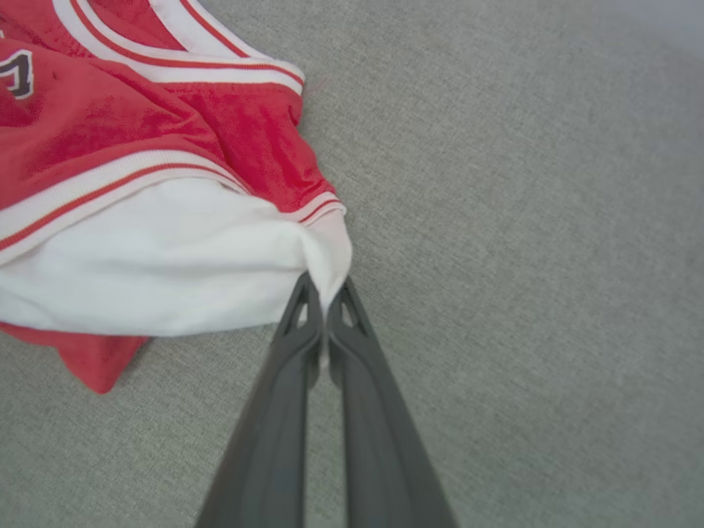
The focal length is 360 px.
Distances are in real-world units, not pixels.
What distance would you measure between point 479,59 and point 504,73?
0.053 feet

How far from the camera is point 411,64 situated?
0.638ft

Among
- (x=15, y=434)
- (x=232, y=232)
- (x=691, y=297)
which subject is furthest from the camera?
(x=691, y=297)

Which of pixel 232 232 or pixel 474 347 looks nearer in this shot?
pixel 232 232

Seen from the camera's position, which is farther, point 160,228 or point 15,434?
point 15,434

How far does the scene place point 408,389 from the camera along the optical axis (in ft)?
0.54

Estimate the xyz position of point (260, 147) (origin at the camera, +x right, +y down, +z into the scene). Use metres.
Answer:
(-0.043, -0.055, 0.163)

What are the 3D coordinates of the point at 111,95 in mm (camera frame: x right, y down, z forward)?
(-97, -68, 133)

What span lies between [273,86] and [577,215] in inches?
6.50

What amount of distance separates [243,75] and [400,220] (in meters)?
0.10

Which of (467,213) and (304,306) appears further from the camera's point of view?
(467,213)

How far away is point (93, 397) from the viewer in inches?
5.92

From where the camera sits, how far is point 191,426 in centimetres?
15.3

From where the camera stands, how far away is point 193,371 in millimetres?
156

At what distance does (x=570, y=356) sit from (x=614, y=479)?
61mm

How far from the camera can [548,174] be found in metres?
0.19

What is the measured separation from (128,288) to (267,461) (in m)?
0.09

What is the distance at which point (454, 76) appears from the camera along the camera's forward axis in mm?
197

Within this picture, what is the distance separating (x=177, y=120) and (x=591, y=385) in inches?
8.95

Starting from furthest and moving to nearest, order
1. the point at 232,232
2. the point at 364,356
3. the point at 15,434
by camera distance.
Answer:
1. the point at 15,434
2. the point at 232,232
3. the point at 364,356

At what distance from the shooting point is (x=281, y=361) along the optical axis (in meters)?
0.07

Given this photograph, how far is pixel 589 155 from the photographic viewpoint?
200mm

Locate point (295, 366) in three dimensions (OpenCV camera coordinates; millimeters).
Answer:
(-12, 21, 73)
